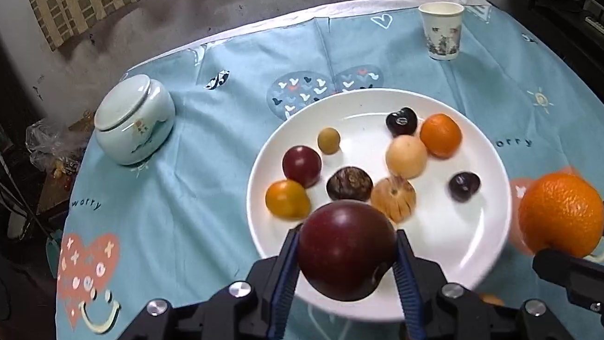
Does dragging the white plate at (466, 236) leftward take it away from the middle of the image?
no
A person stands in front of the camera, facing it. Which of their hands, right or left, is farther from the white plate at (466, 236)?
right
